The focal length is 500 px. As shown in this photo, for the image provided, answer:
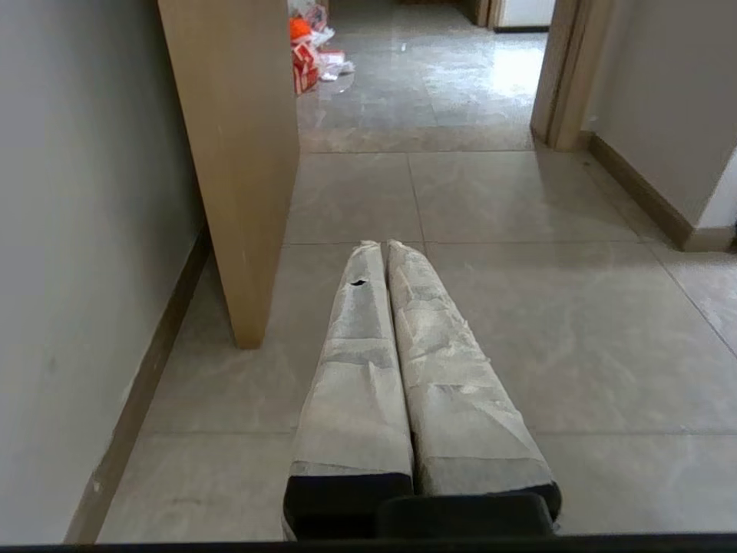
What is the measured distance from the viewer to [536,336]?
1114mm

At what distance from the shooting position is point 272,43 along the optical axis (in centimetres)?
127.5

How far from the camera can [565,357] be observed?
3.494ft

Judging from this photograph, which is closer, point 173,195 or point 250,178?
point 250,178

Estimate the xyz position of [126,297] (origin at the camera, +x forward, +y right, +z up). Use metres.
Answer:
(0.879, -0.440, -0.039)

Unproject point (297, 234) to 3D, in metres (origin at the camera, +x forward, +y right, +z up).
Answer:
(1.430, -0.206, 0.119)

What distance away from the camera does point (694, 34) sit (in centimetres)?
133.6

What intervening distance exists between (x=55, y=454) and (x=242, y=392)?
1.211 feet

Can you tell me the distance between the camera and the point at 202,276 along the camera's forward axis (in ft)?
4.18

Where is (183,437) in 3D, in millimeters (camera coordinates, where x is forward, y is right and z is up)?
(891, -341, -296)

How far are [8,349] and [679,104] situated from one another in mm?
1615

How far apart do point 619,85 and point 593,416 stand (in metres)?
1.22

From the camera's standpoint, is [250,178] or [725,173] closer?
[250,178]

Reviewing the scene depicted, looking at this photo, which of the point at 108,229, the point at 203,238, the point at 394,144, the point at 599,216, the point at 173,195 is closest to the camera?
the point at 108,229

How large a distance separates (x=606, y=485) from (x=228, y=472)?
2.075 ft

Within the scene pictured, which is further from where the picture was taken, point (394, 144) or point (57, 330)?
point (394, 144)

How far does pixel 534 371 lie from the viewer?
40.65 inches

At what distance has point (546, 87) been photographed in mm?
1895

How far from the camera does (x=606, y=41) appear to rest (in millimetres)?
1665

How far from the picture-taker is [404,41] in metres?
3.18

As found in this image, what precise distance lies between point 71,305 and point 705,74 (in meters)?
1.51

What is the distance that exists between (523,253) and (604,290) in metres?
0.22

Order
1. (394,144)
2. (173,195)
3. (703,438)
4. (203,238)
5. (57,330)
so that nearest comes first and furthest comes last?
(57,330), (703,438), (173,195), (203,238), (394,144)
